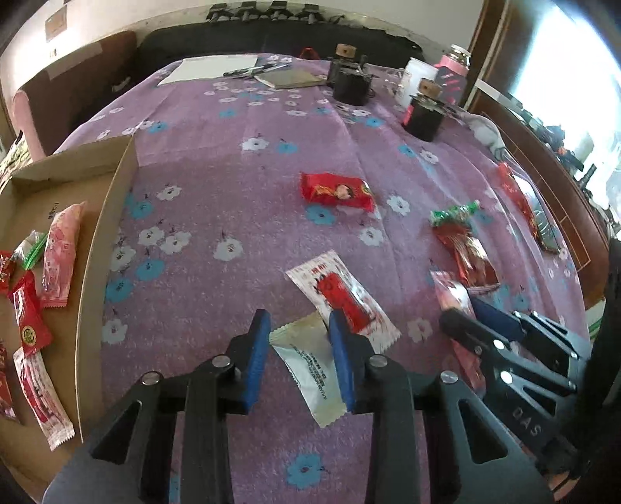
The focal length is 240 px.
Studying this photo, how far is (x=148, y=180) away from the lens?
0.590 feet

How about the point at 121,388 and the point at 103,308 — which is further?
the point at 103,308

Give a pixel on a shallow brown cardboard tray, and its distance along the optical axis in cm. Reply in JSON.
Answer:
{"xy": [113, 216], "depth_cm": 13.4}

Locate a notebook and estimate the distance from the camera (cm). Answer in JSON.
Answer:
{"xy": [291, 79], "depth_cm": 34.6}

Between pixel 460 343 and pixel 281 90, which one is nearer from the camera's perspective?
pixel 460 343

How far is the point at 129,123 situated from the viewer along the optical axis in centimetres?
22.7

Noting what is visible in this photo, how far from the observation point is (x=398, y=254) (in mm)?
173

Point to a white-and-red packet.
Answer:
(40,399)

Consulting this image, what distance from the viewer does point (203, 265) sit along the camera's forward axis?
5.74 inches

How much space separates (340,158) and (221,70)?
1.195ft

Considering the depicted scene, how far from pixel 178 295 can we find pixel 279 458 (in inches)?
4.40

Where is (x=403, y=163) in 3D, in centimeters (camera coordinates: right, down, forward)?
(11.8, -10.4, 24.0)

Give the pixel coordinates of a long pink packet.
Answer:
(60,252)

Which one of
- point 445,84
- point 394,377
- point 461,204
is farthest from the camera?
point 445,84

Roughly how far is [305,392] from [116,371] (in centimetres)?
11.3

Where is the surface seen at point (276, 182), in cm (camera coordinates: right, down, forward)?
(-1.9, -6.0, 19.4)

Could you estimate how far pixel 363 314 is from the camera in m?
0.14

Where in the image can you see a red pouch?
(28,314)

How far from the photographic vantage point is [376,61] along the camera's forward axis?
1.02 m

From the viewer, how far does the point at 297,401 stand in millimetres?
111

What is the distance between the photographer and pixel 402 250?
0.18m

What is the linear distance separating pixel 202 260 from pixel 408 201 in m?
0.19
